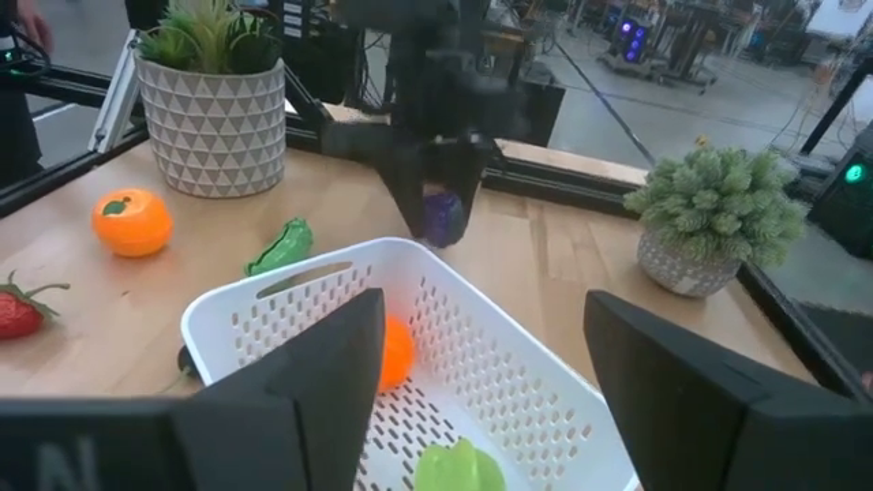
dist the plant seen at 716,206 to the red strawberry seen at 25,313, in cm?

53.0 centimeters

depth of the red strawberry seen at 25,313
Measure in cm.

27.4 centimeters

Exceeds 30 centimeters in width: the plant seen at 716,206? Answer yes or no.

no

